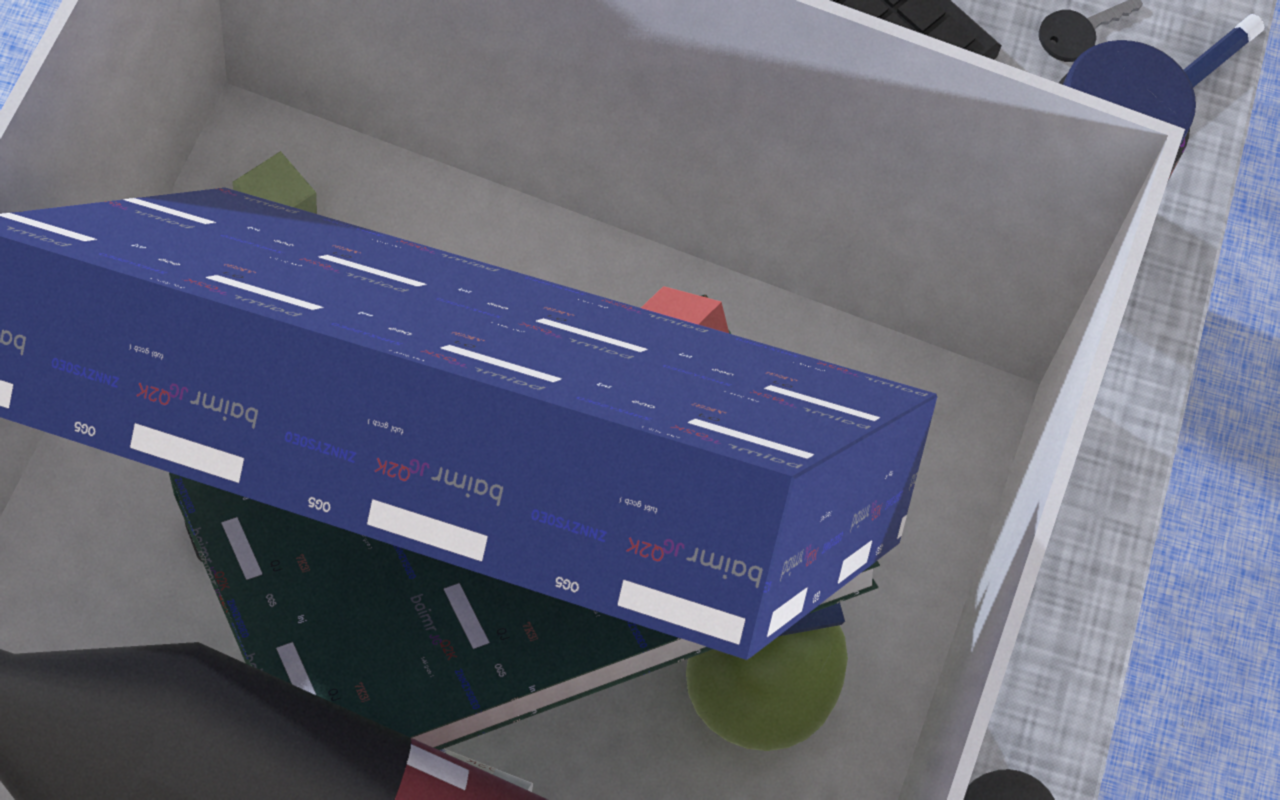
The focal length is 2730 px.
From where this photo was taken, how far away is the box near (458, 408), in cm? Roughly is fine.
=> Depth: 82 centimetres.
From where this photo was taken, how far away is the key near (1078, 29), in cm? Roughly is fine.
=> Depth: 129 centimetres.
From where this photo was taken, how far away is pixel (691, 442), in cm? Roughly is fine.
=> Depth: 80 centimetres.
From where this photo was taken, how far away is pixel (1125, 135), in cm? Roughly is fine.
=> Depth: 102 centimetres.
